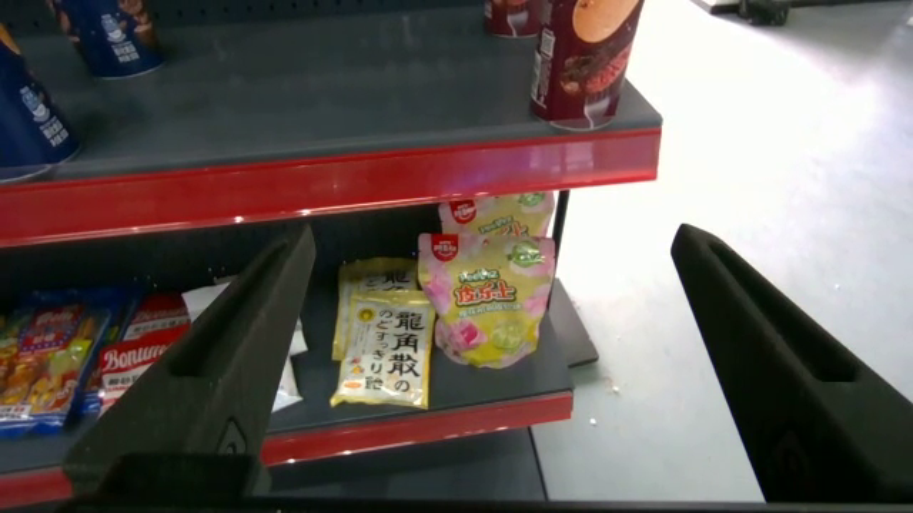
Numbering them 1 and 2 from the right in this photo, which gets number 1, the yellow packet located at (385, 365) or the red shelf lip?
A) the red shelf lip B) the yellow packet
Answer: B) the yellow packet
Does a push to the left in the image carry the yellow packet located at (385, 365) toward or away from the red shelf lip?
A) away from B) toward
Answer: B) toward
If the red shelf lip were perfectly sharp in this shot, would any blur on the yellow packet located at (385, 365) come from it being behind the focus or in front of the focus?
A) in front of the focus B) behind the focus
Answer: B) behind the focus
To focus on the red shelf lip instead of the yellow packet located at (385, 365), should a photographer set the lens farther or nearer?
A) farther B) nearer
Answer: B) nearer
